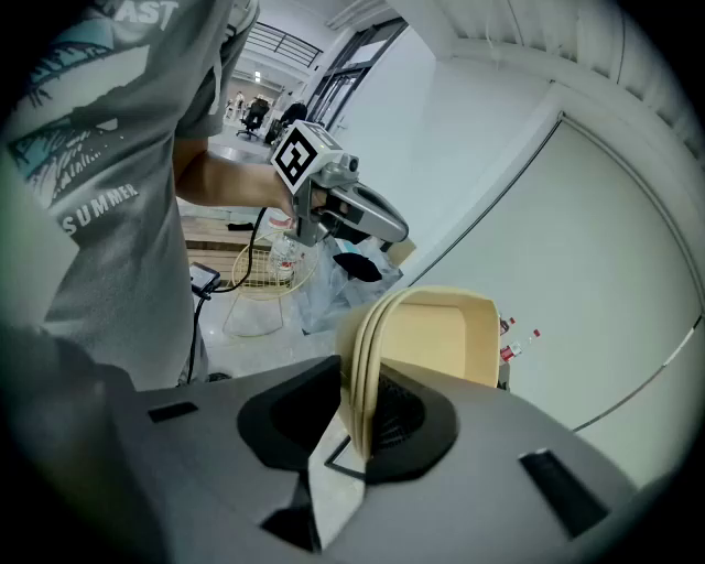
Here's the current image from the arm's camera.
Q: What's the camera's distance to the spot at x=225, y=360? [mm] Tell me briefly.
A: Relative to the camera, the spot at x=225, y=360 sits at a depth of 871 millimetres.
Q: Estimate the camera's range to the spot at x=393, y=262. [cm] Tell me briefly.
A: The camera sees the spot at x=393, y=262 at a depth of 123.3 centimetres.
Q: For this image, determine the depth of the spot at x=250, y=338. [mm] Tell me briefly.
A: The camera sees the spot at x=250, y=338 at a depth of 1057 millimetres.
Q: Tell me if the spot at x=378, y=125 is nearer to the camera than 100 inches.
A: Yes
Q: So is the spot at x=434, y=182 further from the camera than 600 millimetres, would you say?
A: Yes
